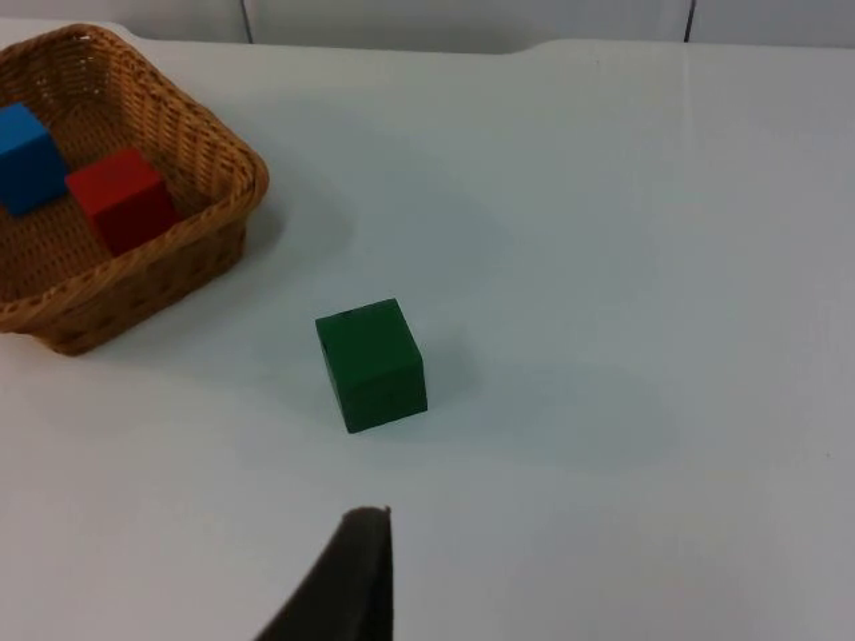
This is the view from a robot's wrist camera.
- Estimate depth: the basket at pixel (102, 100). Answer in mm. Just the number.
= 665
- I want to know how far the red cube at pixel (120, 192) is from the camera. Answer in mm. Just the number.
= 514
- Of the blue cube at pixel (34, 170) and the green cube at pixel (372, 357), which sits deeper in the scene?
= blue cube
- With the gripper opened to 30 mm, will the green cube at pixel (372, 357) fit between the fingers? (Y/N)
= N.
